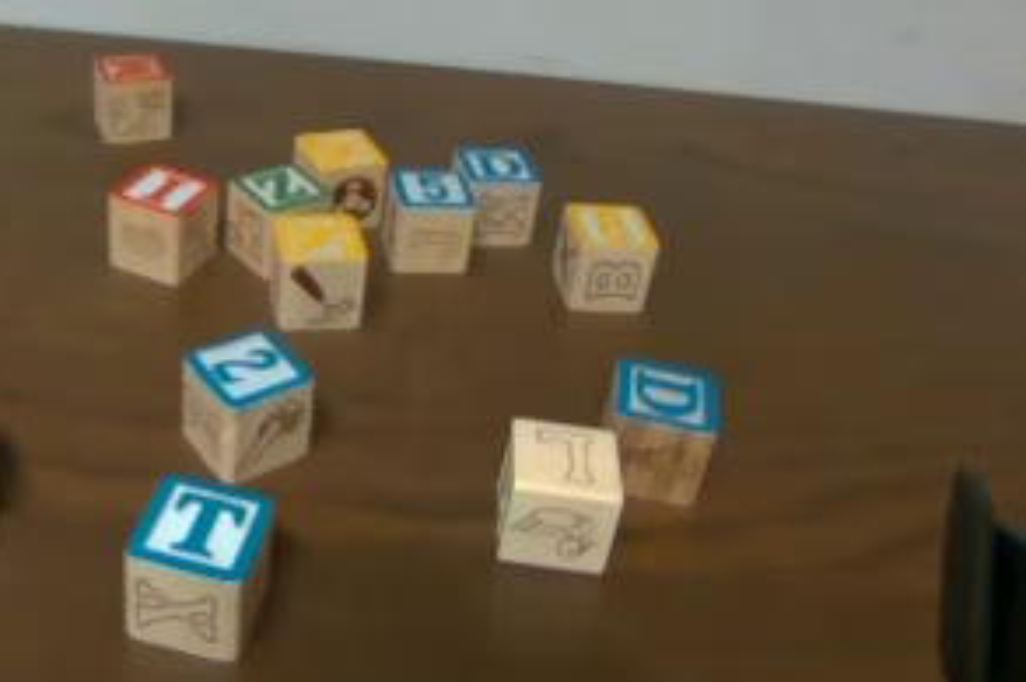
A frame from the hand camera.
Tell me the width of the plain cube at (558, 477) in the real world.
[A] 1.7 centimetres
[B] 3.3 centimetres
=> [B] 3.3 centimetres
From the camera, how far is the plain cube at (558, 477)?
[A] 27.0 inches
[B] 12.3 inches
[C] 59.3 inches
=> [B] 12.3 inches
